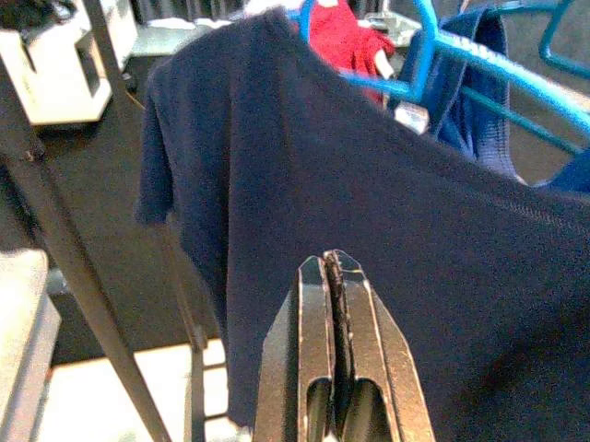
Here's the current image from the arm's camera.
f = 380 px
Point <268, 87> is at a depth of 233 millimetres.
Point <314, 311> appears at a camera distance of 81 millimetres.
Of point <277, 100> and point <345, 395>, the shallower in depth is point <345, 395>.
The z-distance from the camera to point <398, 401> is 65 millimetres.
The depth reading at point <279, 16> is 213 millimetres.
